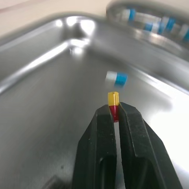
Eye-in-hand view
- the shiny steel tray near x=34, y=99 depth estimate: 0.13 metres
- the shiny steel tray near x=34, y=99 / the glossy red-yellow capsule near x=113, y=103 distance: 0.07 metres
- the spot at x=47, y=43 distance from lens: 0.16 metres
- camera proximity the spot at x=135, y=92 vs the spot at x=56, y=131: the spot at x=56, y=131
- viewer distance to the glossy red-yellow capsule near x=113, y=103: 0.10 metres
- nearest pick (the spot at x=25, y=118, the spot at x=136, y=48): the spot at x=25, y=118
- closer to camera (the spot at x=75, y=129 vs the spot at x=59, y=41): the spot at x=75, y=129
